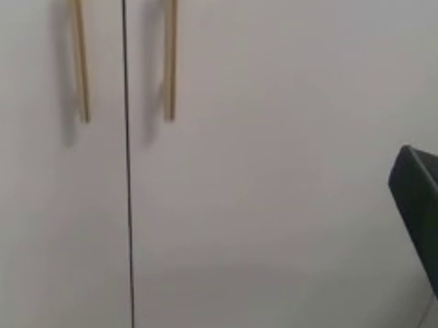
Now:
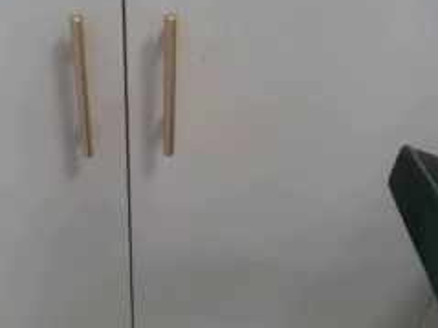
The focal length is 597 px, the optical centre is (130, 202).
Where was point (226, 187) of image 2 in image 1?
[229, 158]
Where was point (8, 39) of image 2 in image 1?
out of view
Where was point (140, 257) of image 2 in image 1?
[140, 233]
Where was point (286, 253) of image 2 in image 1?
[292, 230]
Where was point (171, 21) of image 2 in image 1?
out of view
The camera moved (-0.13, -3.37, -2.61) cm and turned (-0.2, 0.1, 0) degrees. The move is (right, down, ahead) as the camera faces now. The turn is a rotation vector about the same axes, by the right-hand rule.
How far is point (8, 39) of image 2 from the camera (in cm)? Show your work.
Match in image 1: out of view, so can't triangulate
Estimated depth ~ 54.1 cm
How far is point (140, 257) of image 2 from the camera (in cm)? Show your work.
Match in image 1: (140, 233)
Lens distortion: small
Corrected for the turn = (140, 233) rotated by (0.2, -0.1, 0) degrees = (139, 231)
Shift in y = 231 - 257 = -26 px
Pixels from centre = 231 - 202 = 29 px
Depth = (focal length * move down - pixels from centre * move ahead) / shift = (597 * (-3.37) - 29 * (-2.61)) / (-26) = (-2011.89 - (-75.69)) / (-26) = -1936.2 / (-26) = 74.5 cm
